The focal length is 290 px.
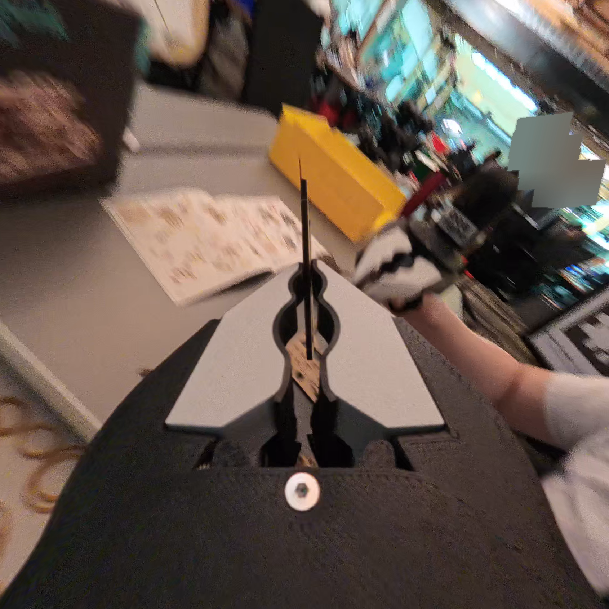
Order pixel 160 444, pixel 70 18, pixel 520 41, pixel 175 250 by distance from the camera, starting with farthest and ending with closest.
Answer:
pixel 520 41
pixel 175 250
pixel 70 18
pixel 160 444

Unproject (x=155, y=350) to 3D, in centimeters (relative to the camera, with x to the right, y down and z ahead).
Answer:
(-12.4, 3.7, 24.8)

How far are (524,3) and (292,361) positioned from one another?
6.451 metres

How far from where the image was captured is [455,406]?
6.9cm

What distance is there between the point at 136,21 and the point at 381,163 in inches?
41.84

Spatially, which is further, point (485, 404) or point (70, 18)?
point (70, 18)

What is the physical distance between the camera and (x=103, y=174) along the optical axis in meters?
0.296

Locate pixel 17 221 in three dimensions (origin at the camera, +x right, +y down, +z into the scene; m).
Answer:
(-0.241, -0.071, 0.247)

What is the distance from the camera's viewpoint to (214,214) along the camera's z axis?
372 millimetres

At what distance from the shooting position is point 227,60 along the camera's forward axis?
3.580m

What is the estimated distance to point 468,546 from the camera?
0.045 metres

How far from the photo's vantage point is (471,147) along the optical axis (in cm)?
361.7

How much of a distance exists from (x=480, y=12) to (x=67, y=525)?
7138mm

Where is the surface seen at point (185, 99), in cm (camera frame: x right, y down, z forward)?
(-24.3, -42.2, 57.7)

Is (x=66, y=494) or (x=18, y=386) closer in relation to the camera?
(x=66, y=494)

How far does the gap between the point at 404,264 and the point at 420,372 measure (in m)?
0.221

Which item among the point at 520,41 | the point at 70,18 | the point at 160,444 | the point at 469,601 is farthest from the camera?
the point at 520,41

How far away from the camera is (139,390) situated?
0.075 meters

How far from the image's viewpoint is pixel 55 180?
263 mm

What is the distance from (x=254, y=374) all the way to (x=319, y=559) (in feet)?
0.135

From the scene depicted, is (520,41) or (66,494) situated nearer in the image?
(66,494)

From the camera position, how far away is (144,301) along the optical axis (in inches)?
10.57

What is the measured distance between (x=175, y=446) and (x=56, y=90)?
0.924 feet
